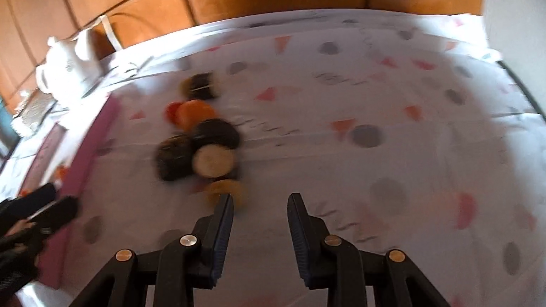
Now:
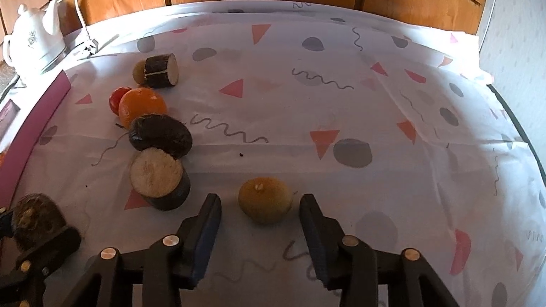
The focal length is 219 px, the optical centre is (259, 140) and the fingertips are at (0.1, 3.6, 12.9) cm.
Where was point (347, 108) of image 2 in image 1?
[361, 100]
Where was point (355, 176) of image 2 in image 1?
[370, 154]
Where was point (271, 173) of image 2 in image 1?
[303, 157]
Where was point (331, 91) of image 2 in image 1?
[347, 87]
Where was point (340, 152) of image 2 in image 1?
[357, 136]
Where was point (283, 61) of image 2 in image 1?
[305, 66]
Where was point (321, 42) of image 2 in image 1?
[335, 46]
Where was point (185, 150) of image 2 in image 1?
[235, 145]
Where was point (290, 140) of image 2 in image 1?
[316, 130]
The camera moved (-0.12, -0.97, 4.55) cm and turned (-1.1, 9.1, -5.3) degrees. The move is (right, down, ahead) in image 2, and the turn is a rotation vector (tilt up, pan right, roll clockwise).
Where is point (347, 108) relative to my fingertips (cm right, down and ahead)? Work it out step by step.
In image 1: (361, 100)
Lens distortion: too large to triangulate
Depth ≈ 18.6 cm
Right of the camera ≈ 8.0 cm
Down from the camera ≈ -2.9 cm
Offset = (right, down, depth) - fingertips = (8.0, -2.9, 18.6) - (0.1, 3.6, 12.9) = (7.9, -6.5, 5.7) cm
Between the fingers? no
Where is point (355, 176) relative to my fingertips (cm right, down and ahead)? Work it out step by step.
In image 1: (370, 154)
Lens distortion: too large to triangulate
Depth ≈ 13.8 cm
Right of the camera ≈ 6.5 cm
Down from the camera ≈ 2.4 cm
Offset = (right, down, depth) - fingertips = (6.5, 2.4, 13.8) - (0.1, 3.6, 12.9) = (6.4, -1.2, 0.9) cm
Between the fingers? no
